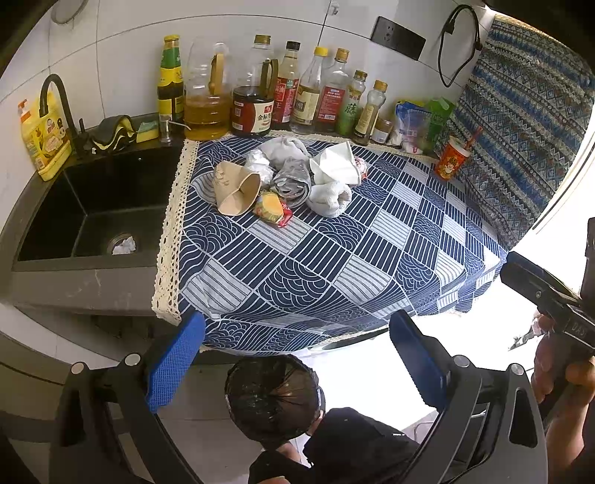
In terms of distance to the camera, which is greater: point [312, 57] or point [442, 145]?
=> point [442, 145]
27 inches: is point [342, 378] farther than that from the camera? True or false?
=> true
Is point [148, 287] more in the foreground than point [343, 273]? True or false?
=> true
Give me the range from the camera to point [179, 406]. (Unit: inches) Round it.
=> 30 inches
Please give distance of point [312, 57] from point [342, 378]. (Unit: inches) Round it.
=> 52 inches
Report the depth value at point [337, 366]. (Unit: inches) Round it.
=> 42 inches
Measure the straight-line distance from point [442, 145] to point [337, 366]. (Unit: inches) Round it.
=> 45 inches
